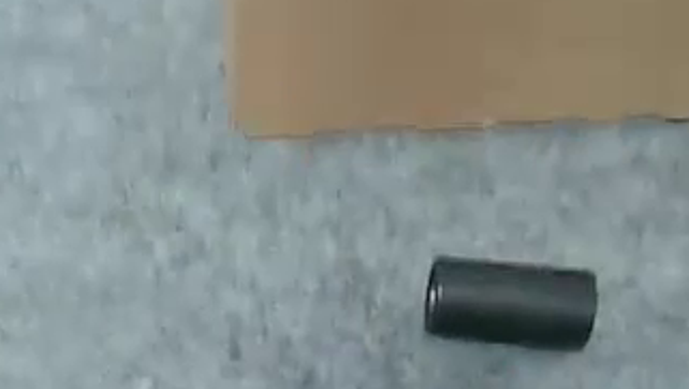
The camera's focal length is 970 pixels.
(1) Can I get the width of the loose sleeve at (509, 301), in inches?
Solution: Roughly 0.7 in.
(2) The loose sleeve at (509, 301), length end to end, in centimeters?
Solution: Roughly 3.6 cm.
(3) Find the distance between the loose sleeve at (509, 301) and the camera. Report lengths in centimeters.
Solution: Roughly 21.2 cm.
